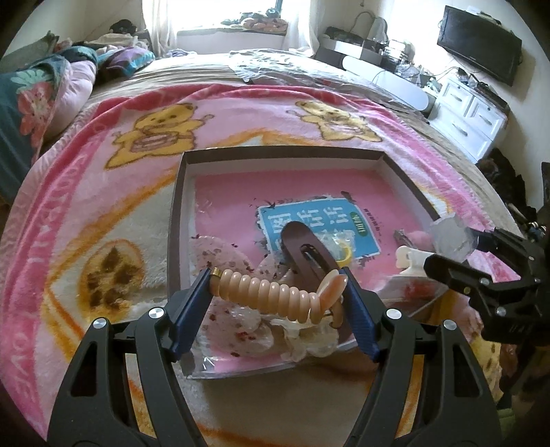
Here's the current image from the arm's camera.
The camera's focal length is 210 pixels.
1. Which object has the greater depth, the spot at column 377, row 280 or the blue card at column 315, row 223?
blue card at column 315, row 223
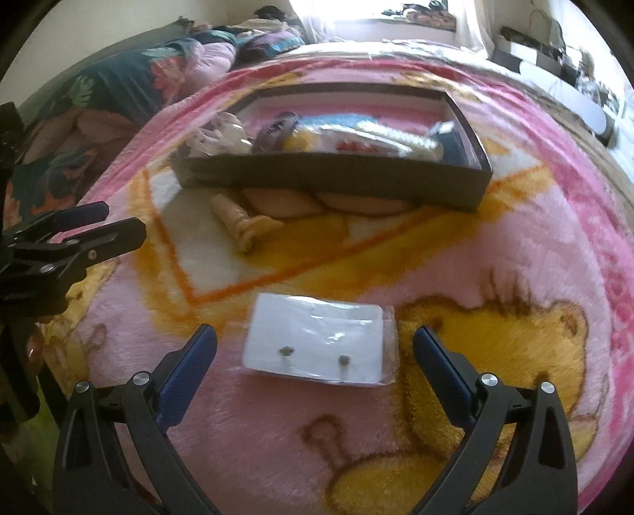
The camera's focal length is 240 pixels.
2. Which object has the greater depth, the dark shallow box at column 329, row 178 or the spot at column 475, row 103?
spot at column 475, row 103
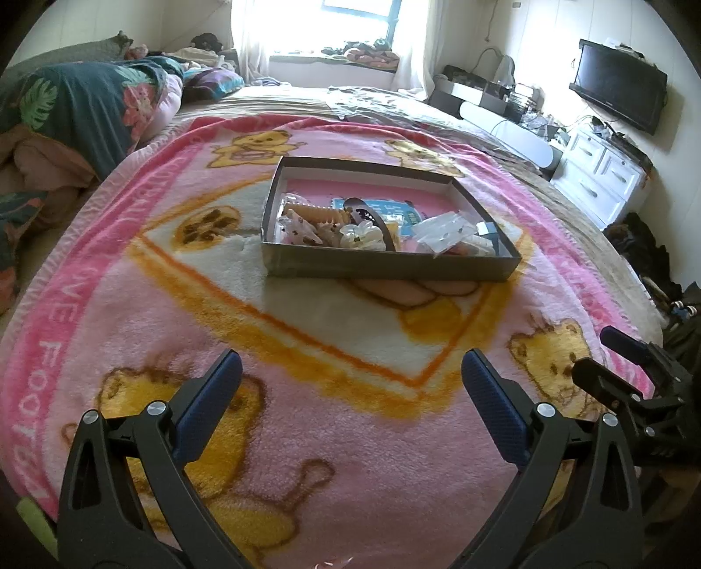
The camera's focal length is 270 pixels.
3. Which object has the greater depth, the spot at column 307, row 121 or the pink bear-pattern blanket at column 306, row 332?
spot at column 307, row 121
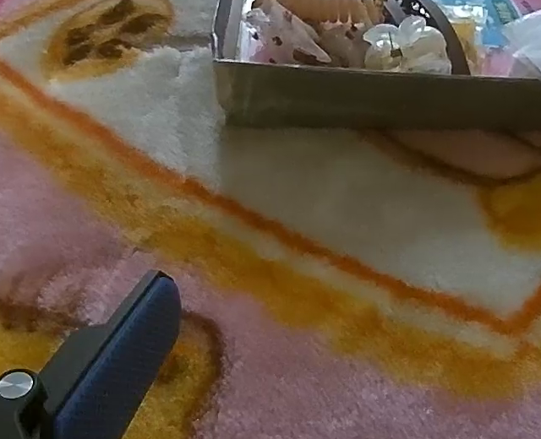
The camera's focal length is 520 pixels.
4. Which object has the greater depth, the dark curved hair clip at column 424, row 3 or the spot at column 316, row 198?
dark curved hair clip at column 424, row 3
